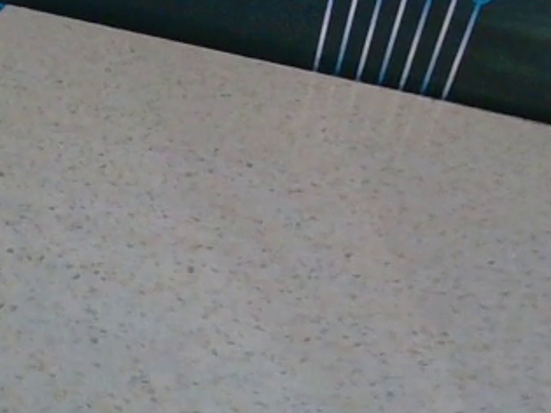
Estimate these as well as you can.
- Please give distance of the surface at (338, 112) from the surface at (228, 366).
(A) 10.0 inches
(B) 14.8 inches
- (A)
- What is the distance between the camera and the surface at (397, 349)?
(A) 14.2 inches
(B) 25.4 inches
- (A)
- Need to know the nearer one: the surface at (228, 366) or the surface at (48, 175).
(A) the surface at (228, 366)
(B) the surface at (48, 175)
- (A)
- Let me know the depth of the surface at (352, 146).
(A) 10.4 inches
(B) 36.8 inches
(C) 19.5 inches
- (C)
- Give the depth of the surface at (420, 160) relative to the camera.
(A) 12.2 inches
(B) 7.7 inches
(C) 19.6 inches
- (C)
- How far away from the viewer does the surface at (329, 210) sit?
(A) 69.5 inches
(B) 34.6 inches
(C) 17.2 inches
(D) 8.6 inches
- (C)
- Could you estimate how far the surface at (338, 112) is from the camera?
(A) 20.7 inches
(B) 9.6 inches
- (A)
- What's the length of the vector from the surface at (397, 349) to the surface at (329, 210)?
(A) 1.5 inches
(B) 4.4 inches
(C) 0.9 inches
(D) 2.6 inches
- (B)
